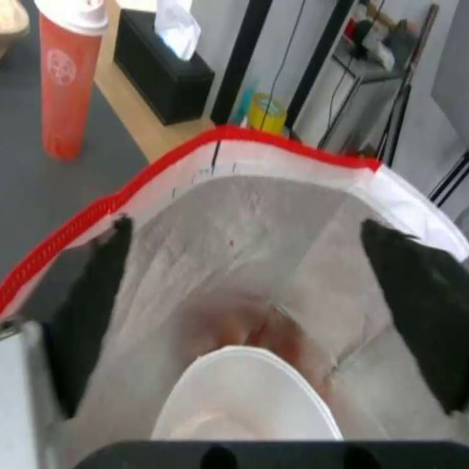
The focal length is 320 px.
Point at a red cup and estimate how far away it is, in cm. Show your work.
Position in the image: (69, 53)
Endpoints: (41, 86), (91, 85)
Apparent size = √((91 - 41)² + (86 - 85)²) = 50 px
Actual size ≈ 7.0 cm
Distance from the camera = focal length × actual size / apparent size = 320 × 7.0 / 50 = 44.8 cm
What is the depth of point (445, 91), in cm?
142.7
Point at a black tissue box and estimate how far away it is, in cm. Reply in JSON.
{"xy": [174, 85], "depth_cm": 65.4}
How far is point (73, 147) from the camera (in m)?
0.520
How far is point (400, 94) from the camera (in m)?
2.035
